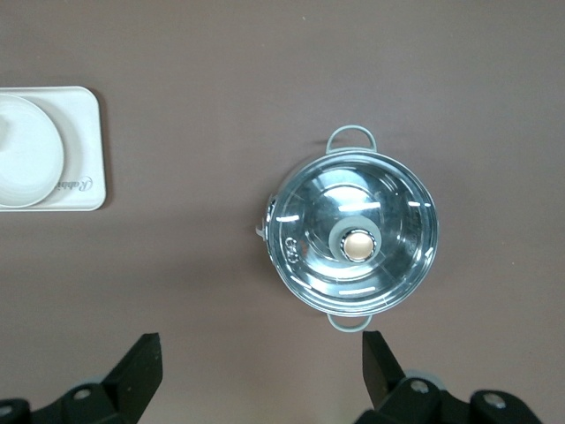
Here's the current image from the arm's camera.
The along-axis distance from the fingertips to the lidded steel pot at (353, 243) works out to 27 cm.
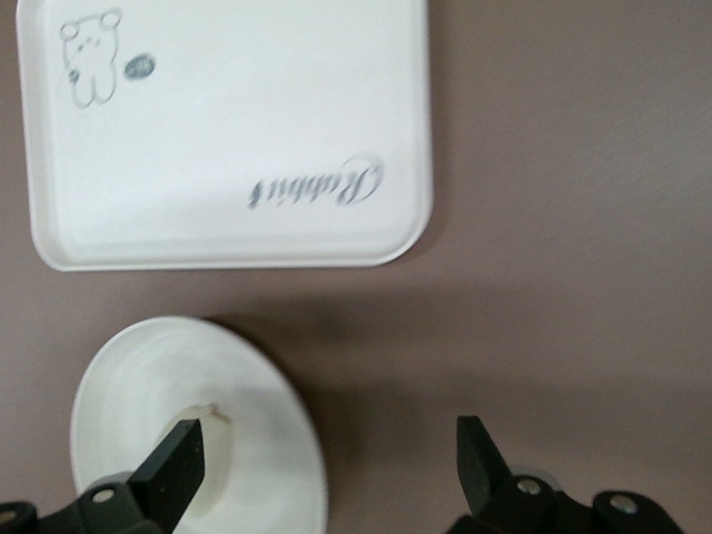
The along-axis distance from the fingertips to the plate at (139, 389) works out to 14 cm.
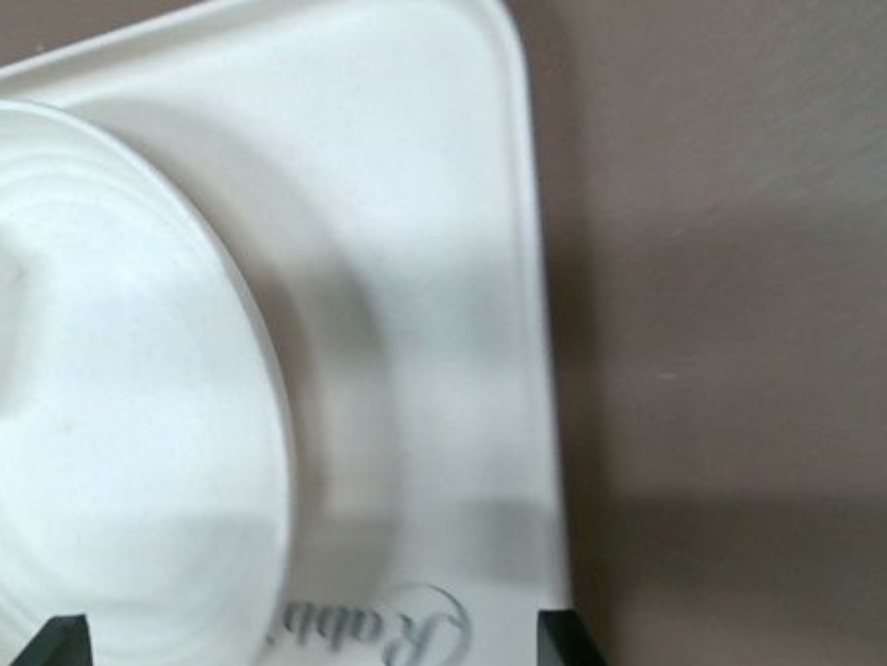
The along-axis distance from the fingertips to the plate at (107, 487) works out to 9 cm.
